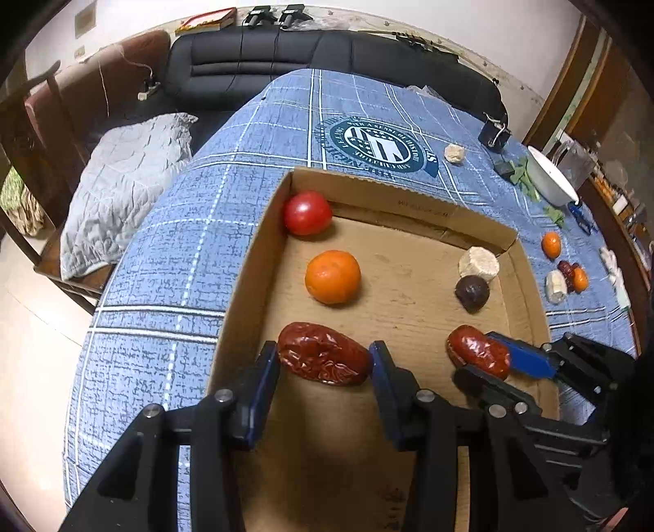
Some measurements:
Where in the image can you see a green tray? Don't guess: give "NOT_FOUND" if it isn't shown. NOT_FOUND
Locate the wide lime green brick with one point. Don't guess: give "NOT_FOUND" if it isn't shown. NOT_FOUND
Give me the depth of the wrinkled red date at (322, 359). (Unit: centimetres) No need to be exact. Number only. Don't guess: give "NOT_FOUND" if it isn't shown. 10
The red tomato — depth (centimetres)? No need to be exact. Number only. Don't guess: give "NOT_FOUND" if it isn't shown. 15
